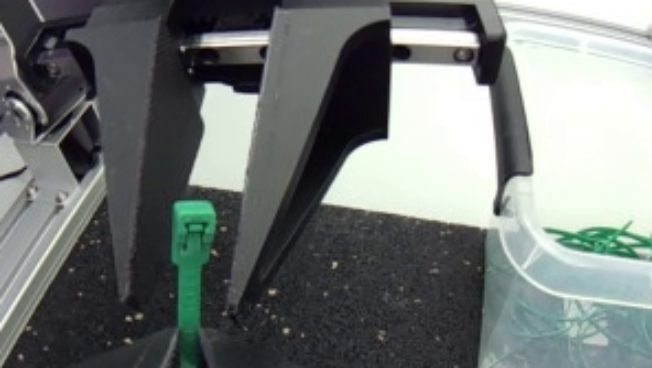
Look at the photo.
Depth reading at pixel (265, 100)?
From the viewpoint of this photo, pixel (265, 100) is 11.5cm away.
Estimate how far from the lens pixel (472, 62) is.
Measured from the camera, pixel (472, 62) is 14.9cm away.
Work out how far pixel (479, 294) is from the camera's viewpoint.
The photo places pixel (479, 294) at a depth of 37.0cm.
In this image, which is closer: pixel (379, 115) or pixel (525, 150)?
Of pixel (379, 115) and pixel (525, 150), nearest the camera position is pixel (379, 115).
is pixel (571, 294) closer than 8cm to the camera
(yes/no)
No.
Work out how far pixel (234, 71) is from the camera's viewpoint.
The distance between the camera and pixel (234, 71) comes out to 15.5cm.
